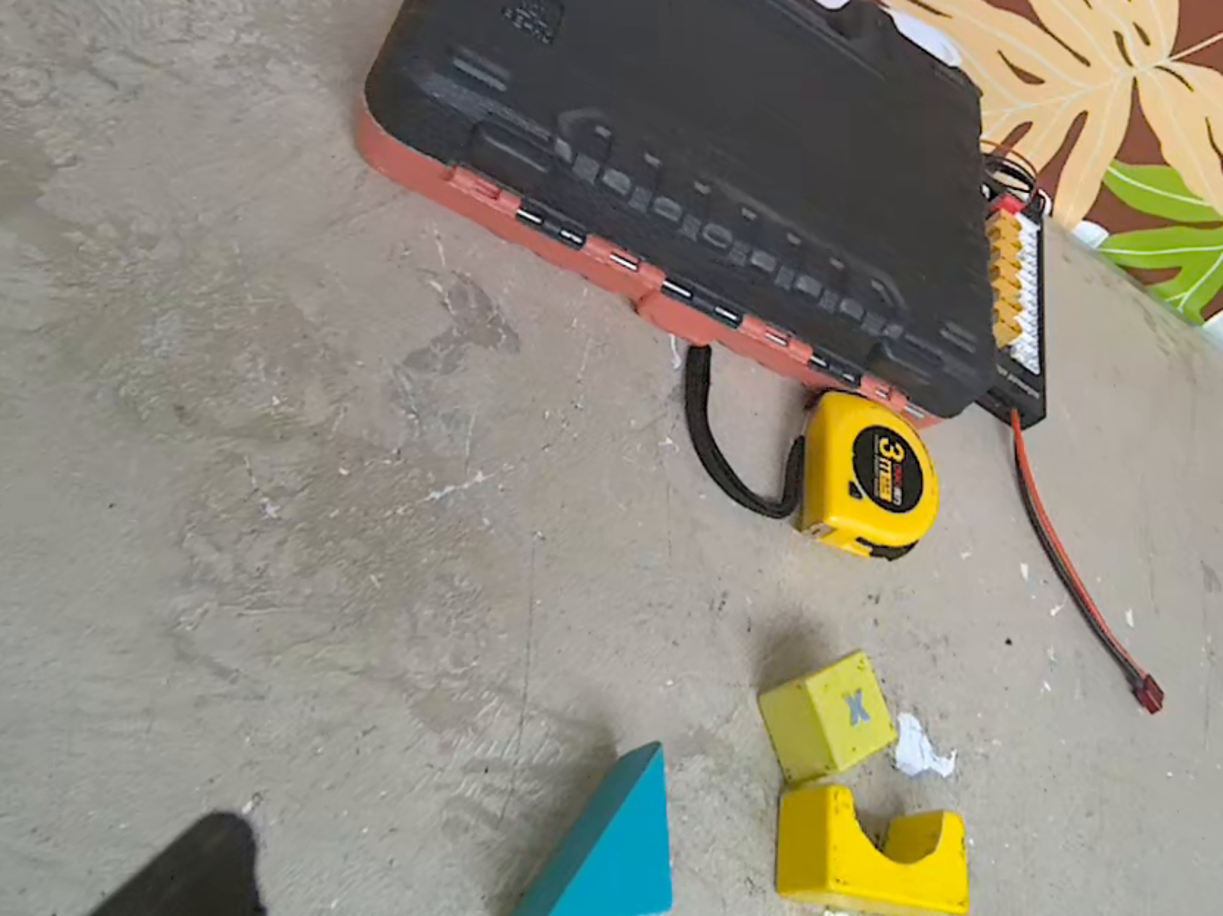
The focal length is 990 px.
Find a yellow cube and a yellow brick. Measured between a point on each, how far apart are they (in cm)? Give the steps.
Yellow cube: pixel (827, 720), depth ≈ 32.3 cm
Yellow brick: pixel (827, 868), depth ≈ 30.3 cm
Gap in the image plane ≈ 3.5 cm
Depth gap = 32.3 − 30.3 = 2.0 cm
Distance = √(gap in the image plane² + depth gap²) = √(3.5² + 2.0²) = 4.0 cm
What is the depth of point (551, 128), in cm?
33.2
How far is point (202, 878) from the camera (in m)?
0.085
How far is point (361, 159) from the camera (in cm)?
35.3
